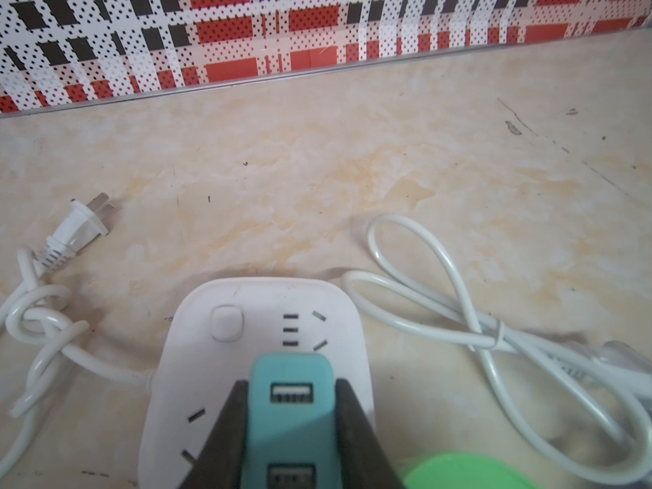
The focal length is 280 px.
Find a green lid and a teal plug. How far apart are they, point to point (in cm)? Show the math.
Green lid: pixel (449, 471), depth ≈ 9.0 cm
Teal plug: pixel (291, 454), depth ≈ 7.4 cm
Offset in the image plane ≈ 5.4 cm
Depth offset = 9.0 - 7.4 = 1.6 cm
Straight-line distance = √(offset in the image plane² + depth offset²) = √(5.4² + 1.6²) = 5.6 cm
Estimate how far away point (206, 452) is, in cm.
6.4
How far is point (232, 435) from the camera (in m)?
0.07
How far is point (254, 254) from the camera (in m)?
0.20
